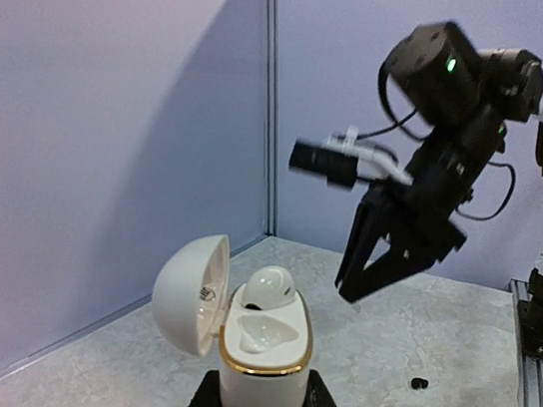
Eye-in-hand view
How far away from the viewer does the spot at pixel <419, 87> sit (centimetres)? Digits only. 21.3
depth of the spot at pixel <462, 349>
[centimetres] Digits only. 50.1
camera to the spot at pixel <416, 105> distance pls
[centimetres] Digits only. 22.6
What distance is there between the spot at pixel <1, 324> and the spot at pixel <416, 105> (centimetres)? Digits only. 65.0
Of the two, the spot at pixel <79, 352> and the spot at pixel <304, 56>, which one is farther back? spot at pixel <304, 56>
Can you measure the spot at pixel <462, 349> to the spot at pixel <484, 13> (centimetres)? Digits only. 73.1
